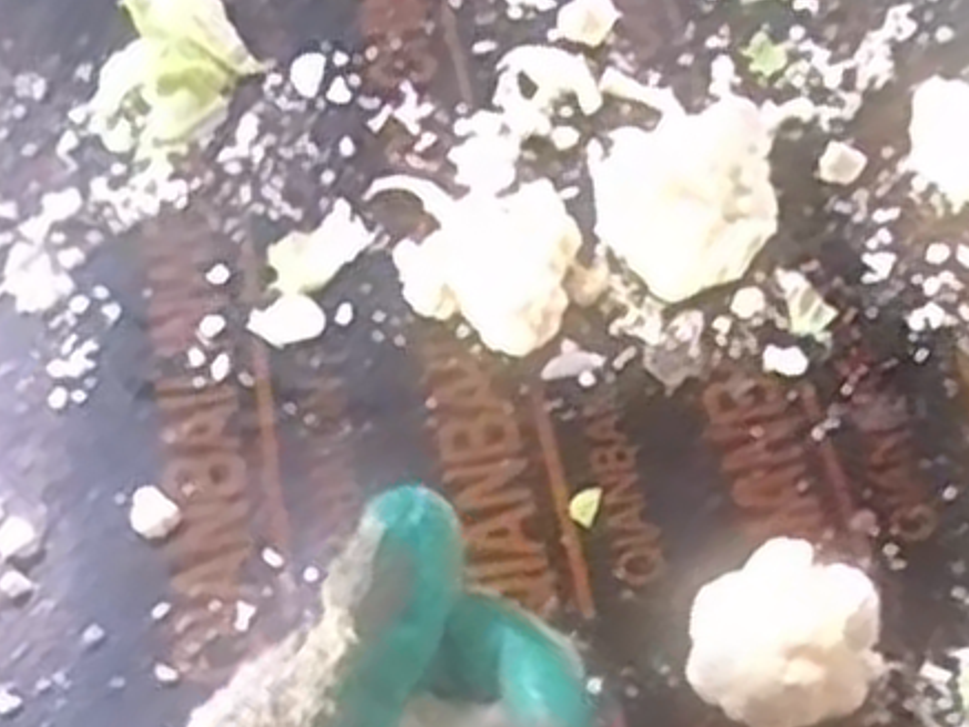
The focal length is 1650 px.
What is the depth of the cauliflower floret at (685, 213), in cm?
61.6
